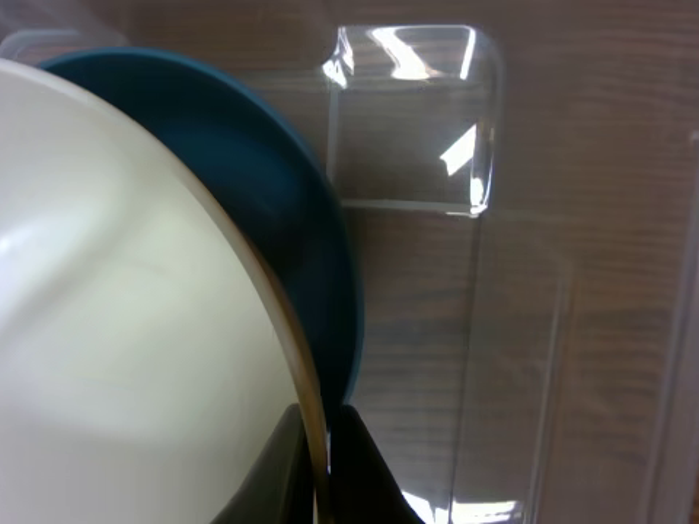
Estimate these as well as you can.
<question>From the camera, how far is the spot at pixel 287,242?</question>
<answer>Around 8 in.</answer>
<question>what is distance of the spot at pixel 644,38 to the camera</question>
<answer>Around 8 in.</answer>
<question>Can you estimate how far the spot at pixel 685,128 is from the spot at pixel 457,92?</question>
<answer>Around 4 in.</answer>
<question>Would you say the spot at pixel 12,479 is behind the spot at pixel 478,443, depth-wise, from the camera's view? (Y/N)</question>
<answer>N.</answer>
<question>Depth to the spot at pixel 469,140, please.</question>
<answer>Around 8 in.</answer>
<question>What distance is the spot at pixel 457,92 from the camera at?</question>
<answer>Around 8 in.</answer>
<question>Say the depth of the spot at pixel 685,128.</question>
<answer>Around 8 in.</answer>
